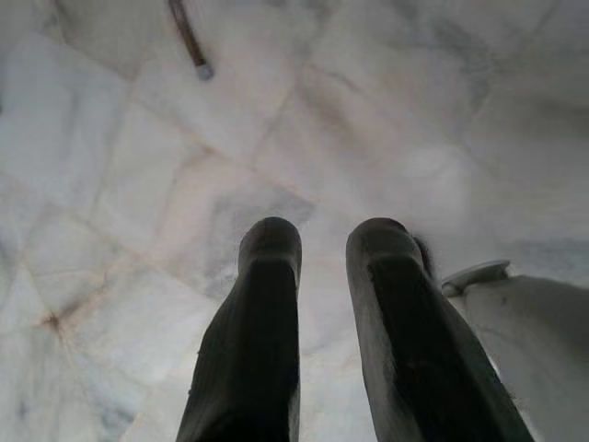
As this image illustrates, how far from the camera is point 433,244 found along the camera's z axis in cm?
58.2

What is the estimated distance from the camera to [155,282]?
2.224 ft

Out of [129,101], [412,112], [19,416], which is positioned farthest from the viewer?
[19,416]

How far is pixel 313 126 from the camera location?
23.86 inches

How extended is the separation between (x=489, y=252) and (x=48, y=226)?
2.586ft

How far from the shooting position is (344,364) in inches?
24.52

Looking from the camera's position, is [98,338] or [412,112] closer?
[412,112]

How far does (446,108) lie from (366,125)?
0.123 meters

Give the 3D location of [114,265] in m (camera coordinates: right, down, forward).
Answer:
(-0.340, 0.084, 0.692)

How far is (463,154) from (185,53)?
1.589ft

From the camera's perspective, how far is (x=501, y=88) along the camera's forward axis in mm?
560

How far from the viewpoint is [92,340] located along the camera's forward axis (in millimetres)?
711

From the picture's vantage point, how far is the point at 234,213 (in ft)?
2.099

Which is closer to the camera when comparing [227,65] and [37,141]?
[227,65]

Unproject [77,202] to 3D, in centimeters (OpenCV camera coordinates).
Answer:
(-41.4, -3.5, 70.1)

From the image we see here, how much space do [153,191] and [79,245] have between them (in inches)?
7.38

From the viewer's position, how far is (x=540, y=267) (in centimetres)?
56.0

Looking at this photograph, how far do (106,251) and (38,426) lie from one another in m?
0.397

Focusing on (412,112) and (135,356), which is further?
(135,356)

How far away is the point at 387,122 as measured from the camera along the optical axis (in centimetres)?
58.5

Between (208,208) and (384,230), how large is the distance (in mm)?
587

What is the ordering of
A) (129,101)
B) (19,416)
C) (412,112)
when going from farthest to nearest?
(19,416), (129,101), (412,112)

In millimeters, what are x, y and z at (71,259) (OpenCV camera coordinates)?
(-432, 74, 711)
